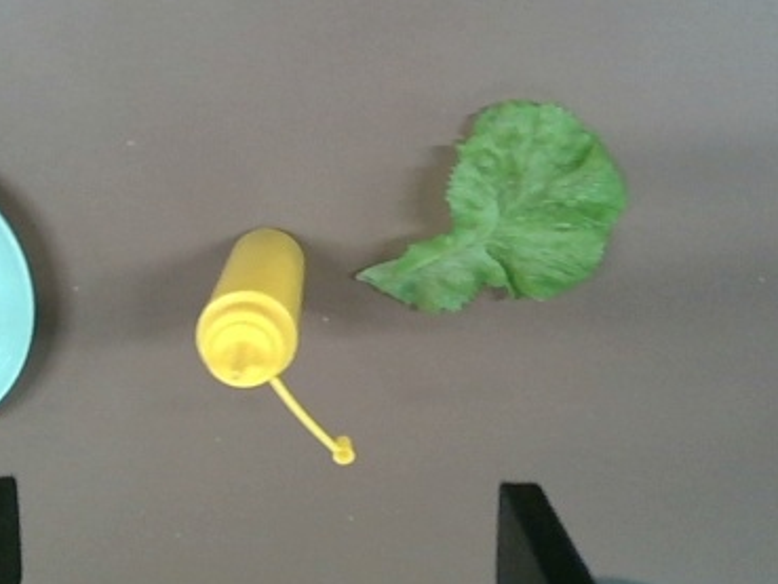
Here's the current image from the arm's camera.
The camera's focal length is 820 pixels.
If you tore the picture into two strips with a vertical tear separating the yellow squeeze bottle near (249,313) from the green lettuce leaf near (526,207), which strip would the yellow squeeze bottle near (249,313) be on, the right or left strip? Left
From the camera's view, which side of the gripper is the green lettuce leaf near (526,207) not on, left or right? Left
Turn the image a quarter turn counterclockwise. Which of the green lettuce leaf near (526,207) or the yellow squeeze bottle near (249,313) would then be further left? The green lettuce leaf
